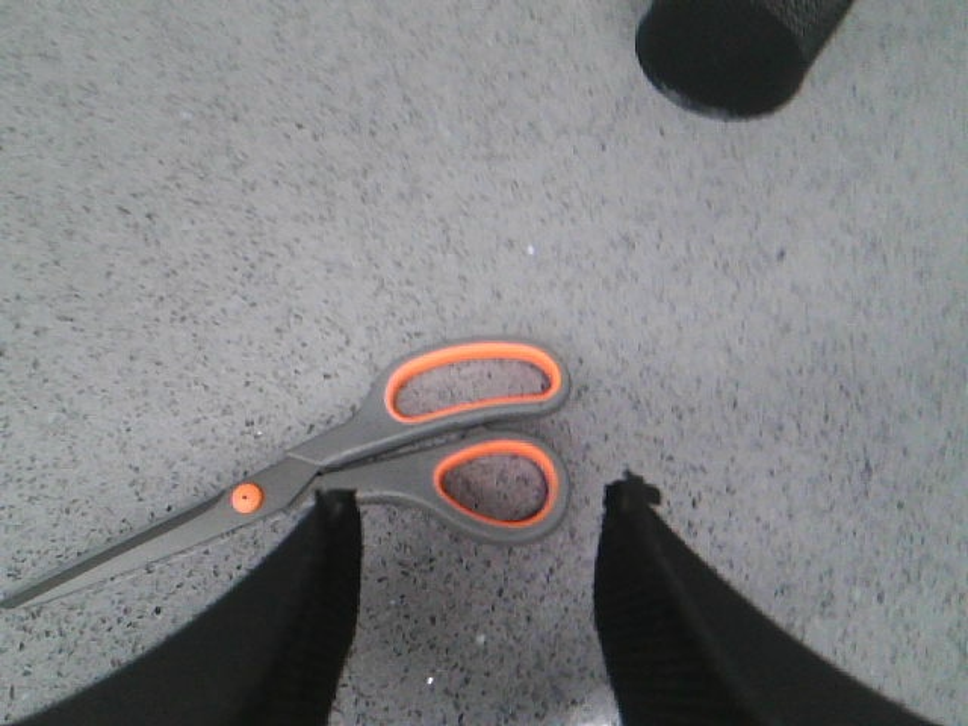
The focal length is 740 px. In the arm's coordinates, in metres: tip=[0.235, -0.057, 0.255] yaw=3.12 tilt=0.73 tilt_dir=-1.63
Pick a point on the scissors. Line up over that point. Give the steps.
Scissors: pixel (410, 456)
Spot straight below the gripper: (452, 586)
Offset right in the image: about -0.016 m
Offset up in the image: about 0.043 m
Image right, in the arm's axes = (cos(yaw), sin(yaw)) = (cos(3.12), sin(3.12)) = (-1.000, 0.022)
Image up, in the arm's axes = (-sin(yaw), cos(yaw)) = (-0.022, -1.000)
Move = offset right * image right + offset up * image up = -0.016 * (-1.000, 0.022) + 0.043 * (-0.022, -1.000) = (0.015, -0.043) m
Goal = tip + move = (0.235, -0.057) + (0.015, -0.043) = (0.250, -0.100) m
Length of the move = sqrt(0.015^2 + (-0.043)^2) = 0.046 m
Lined up before moving (within 0.02 m)? 0.046 >= 0.02, so no
